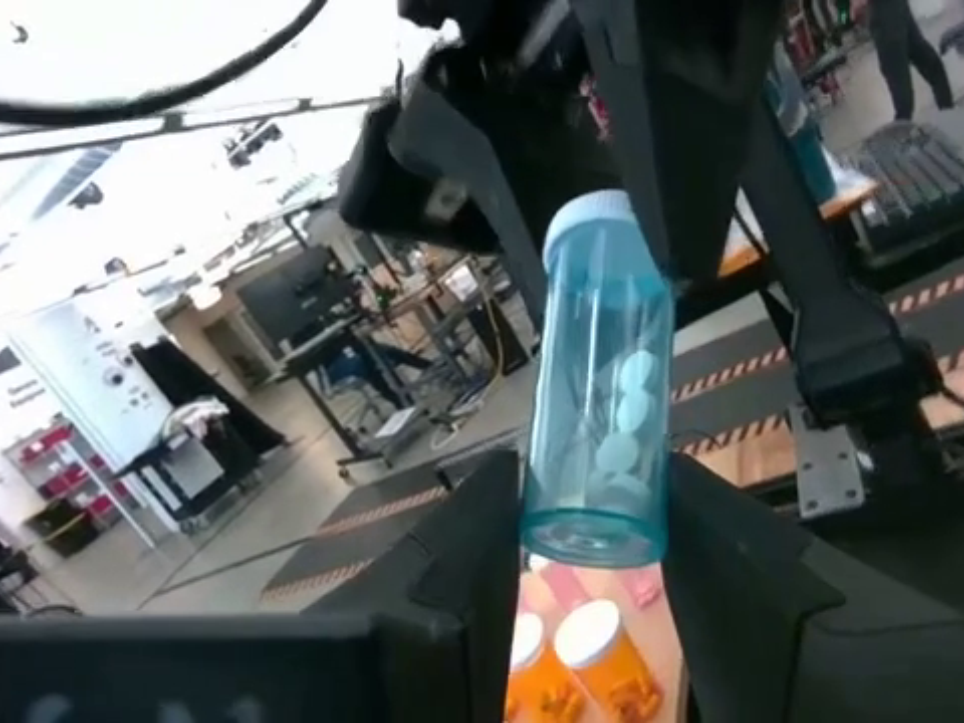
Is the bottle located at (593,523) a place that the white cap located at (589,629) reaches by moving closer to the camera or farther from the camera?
closer
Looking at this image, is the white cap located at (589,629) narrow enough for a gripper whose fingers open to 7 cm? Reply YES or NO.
YES
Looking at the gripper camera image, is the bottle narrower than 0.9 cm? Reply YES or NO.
NO
